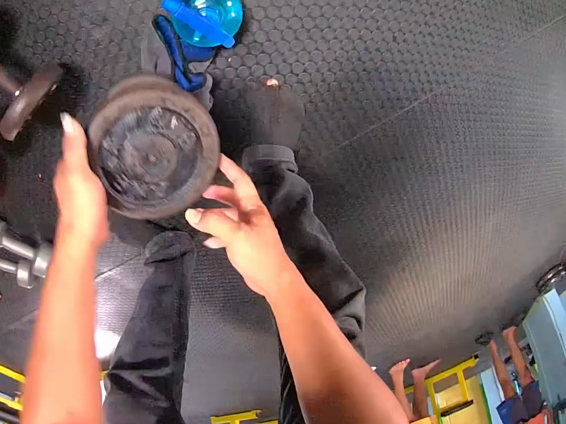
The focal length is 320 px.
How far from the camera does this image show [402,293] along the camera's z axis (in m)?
1.158

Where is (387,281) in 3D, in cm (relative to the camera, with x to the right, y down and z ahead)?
(37.4, 23.5, 106.2)

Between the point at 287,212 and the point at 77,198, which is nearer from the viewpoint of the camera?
the point at 77,198

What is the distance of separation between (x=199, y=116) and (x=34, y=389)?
311 millimetres

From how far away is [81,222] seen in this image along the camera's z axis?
245 millimetres

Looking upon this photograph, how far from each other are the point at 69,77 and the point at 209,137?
343 mm

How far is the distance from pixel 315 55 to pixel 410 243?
630 mm

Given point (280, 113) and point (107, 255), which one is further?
point (107, 255)

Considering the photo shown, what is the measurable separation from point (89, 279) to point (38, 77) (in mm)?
325

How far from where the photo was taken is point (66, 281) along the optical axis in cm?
23.4

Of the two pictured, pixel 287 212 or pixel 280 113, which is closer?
pixel 287 212

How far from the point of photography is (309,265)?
438mm

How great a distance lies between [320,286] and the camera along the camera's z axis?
1.383 ft

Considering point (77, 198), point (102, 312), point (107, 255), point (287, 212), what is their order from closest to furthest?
point (77, 198), point (287, 212), point (107, 255), point (102, 312)

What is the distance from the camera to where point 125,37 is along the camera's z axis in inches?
15.78

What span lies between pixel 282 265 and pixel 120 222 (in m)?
0.539

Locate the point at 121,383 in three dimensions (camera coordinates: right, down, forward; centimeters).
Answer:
(-23.5, 27.3, 40.1)

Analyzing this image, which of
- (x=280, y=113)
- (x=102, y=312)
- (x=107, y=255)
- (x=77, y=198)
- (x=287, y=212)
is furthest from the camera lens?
(x=102, y=312)

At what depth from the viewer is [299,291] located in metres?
0.297

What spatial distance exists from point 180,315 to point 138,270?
0.299 metres

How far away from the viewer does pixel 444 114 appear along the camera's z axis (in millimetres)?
602

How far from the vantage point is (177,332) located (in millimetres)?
540

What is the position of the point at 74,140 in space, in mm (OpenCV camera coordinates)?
(-182, -65, 236)
